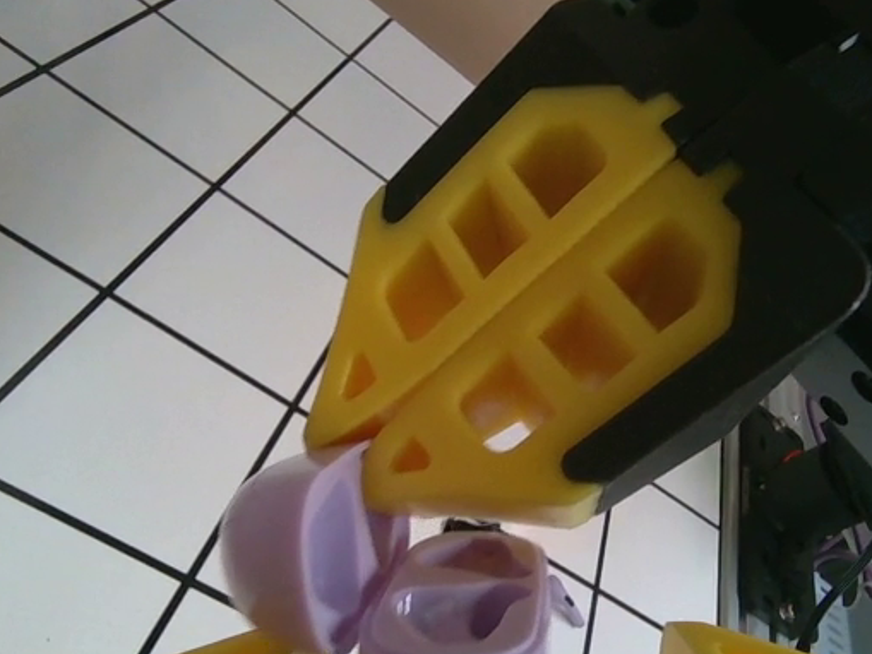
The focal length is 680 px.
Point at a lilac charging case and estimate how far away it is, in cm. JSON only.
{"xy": [444, 615], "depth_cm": 7.6}
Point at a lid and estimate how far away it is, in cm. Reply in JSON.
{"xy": [307, 555], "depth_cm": 7.1}
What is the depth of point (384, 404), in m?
0.091
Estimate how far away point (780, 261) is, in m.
0.072
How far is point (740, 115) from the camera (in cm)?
7.5
